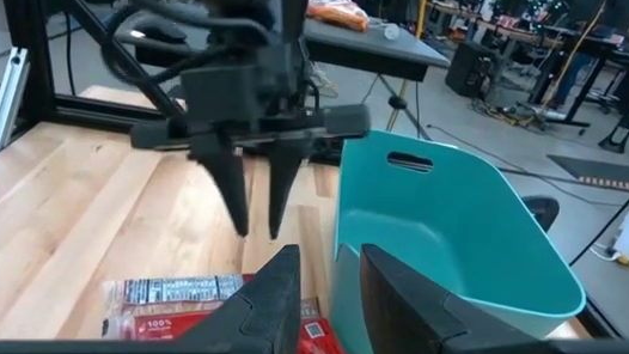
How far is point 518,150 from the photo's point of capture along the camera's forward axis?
3.456 metres

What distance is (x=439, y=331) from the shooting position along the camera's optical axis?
6.0cm

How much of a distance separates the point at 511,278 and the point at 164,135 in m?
0.349

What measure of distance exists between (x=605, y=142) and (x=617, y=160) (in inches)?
14.50

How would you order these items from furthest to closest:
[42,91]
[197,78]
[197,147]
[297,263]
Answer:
[42,91] → [197,147] → [197,78] → [297,263]

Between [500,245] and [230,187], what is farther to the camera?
[500,245]

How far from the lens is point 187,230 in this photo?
0.432 meters

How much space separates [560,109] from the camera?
431.7cm

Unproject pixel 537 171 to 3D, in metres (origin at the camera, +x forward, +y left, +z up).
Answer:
(3.104, -1.756, 0.039)

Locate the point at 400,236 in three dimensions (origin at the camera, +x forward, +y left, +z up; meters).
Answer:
(0.510, -0.112, -0.078)

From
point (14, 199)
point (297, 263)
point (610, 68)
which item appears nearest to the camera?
point (297, 263)

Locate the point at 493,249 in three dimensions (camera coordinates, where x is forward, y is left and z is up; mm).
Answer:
(425, -195, -79)

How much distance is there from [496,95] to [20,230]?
5.003 meters

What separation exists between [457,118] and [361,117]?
12.854ft

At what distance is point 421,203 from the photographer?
1.731 feet

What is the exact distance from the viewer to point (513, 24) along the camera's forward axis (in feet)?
14.180

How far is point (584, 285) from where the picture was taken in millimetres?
1960

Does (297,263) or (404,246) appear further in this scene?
(404,246)

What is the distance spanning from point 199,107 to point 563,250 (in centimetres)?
244.5

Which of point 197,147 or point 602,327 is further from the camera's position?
point 602,327

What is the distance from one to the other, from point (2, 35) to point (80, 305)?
4.281 m

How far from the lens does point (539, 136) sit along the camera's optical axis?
392.1 centimetres

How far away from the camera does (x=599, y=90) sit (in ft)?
15.981
